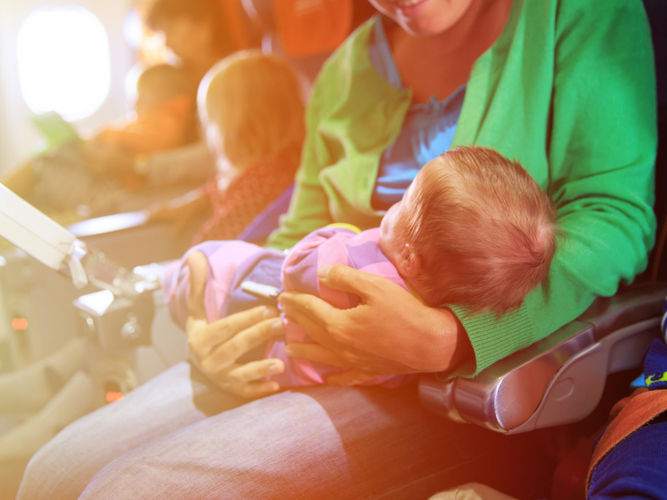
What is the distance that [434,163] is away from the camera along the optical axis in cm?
52

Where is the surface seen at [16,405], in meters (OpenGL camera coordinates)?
(-0.40, -0.20, -0.68)

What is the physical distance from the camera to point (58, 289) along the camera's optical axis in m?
0.70

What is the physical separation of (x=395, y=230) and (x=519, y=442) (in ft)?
0.97

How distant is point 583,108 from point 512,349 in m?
0.27

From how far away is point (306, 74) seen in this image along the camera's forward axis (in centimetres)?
109

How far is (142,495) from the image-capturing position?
19.9 inches

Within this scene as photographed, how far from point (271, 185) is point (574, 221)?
559 millimetres

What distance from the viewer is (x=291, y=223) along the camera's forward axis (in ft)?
2.80

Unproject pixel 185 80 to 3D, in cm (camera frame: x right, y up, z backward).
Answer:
(-46, 53, -167)

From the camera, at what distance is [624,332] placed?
586 millimetres

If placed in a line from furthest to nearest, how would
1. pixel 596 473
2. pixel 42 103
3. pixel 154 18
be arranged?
1. pixel 42 103
2. pixel 154 18
3. pixel 596 473

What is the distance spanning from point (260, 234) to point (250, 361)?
0.31 metres

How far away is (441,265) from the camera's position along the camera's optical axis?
0.51 m

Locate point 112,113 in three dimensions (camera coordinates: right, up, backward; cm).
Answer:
(-120, 74, -291)

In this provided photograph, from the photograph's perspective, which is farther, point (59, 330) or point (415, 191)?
point (59, 330)

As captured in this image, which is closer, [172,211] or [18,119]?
[172,211]

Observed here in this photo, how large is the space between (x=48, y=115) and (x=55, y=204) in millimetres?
258

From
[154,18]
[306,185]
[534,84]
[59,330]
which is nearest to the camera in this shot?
[534,84]

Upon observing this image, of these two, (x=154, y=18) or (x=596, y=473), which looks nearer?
(x=596, y=473)

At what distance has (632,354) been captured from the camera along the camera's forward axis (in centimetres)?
61

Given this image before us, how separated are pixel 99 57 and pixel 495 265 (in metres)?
2.70

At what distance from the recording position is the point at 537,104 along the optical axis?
0.59m
